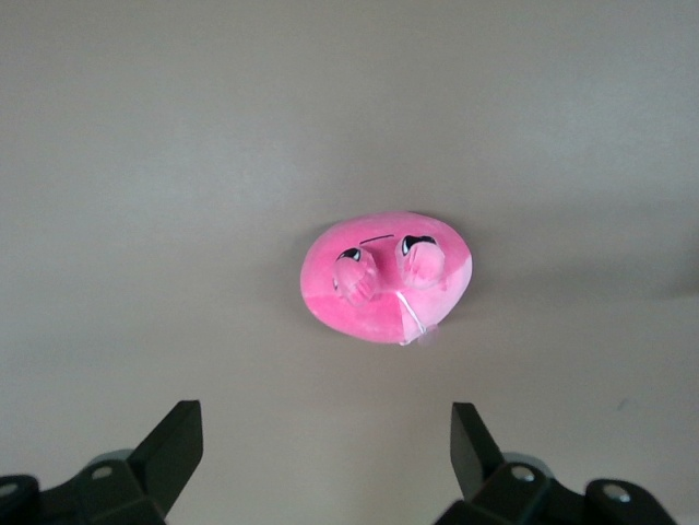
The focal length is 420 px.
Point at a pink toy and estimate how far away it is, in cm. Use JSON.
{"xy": [387, 273], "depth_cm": 40.5}
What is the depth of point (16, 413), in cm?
62.5
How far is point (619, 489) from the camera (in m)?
0.093
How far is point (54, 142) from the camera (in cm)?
54.8
